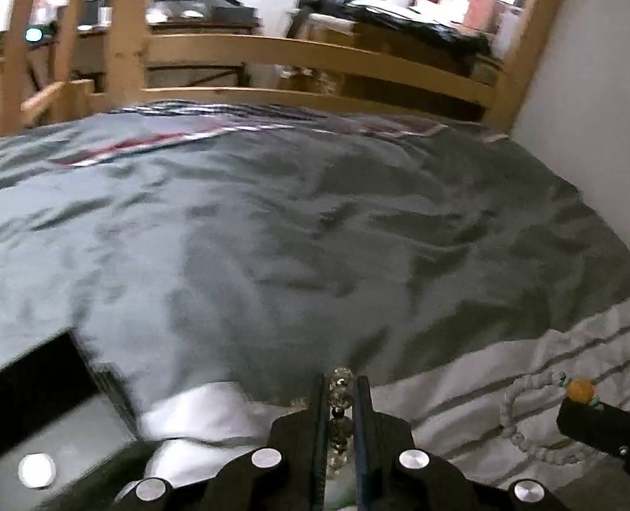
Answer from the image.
The nearer to the camera, of the point at column 567, row 199 and the point at column 450, row 220, is the point at column 450, row 220.
Comparing the point at column 141, row 108 with the point at column 127, row 335, the object at greater depth is the point at column 141, row 108.
Going straight from the point at column 567, row 199 to the point at column 160, row 132 covers 0.811 metres.
distance from the point at column 141, row 108 to the point at column 361, row 13 is roughly 0.628 metres
Measured in 3D, the distance from the point at column 450, row 220 to the point at column 373, row 385 is 0.330 metres.
From the lens, the point at column 373, row 385 is about 0.328 metres away.
